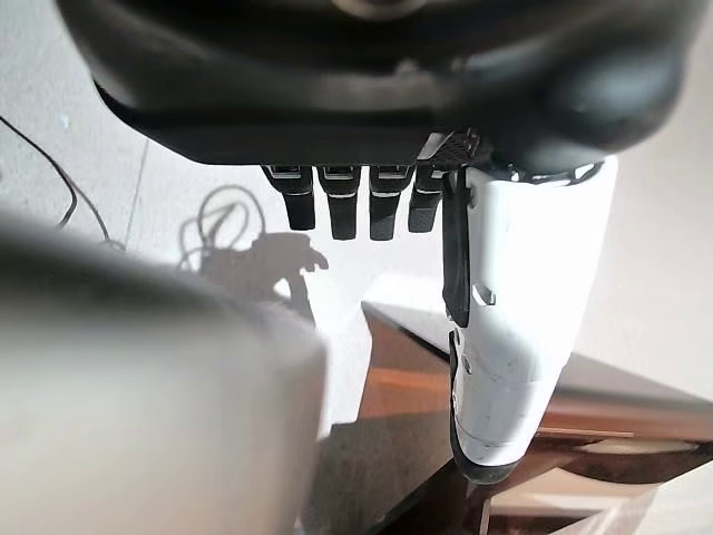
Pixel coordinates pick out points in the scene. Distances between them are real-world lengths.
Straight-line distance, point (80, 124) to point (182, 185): 0.166 m.
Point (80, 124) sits 0.542 m from the camera.
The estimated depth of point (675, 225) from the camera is 0.850 m.
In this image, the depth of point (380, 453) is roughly 0.634 m.
